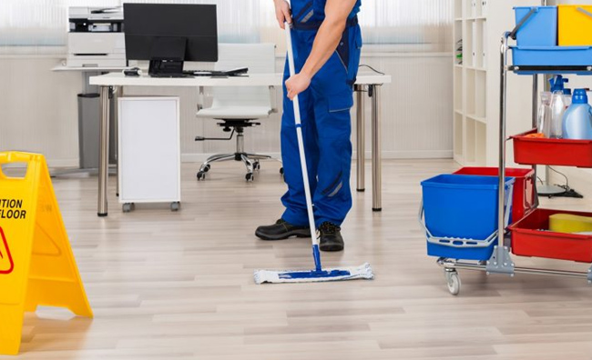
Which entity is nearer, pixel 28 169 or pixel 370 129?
pixel 28 169

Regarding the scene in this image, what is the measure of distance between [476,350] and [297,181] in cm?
152

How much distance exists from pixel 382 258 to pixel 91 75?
10.4 ft

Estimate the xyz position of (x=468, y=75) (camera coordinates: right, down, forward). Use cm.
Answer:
(114, -69, 605)

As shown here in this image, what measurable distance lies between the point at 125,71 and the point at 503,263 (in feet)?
7.29

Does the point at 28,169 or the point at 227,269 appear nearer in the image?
the point at 28,169

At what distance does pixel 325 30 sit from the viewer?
322cm

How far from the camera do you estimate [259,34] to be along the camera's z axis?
251 inches

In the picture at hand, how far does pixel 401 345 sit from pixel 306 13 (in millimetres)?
1534

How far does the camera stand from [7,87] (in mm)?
6266

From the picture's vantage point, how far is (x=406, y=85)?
21.5 feet

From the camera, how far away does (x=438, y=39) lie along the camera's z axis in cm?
648

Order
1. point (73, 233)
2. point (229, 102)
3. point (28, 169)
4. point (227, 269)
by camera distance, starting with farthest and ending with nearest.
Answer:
1. point (229, 102)
2. point (73, 233)
3. point (227, 269)
4. point (28, 169)

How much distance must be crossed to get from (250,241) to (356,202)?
3.47ft

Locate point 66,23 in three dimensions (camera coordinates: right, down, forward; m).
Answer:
(-1.56, -1.07, 6.24)

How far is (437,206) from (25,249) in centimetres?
130

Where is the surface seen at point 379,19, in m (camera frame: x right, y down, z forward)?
(0.58, -1.12, 6.41)

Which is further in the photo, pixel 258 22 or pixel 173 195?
pixel 258 22

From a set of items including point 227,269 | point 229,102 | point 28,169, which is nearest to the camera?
point 28,169

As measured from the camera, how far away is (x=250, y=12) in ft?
20.9

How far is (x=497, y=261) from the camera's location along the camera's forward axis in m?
2.92

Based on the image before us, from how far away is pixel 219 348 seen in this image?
8.09ft

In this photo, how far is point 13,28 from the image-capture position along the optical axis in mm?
6215
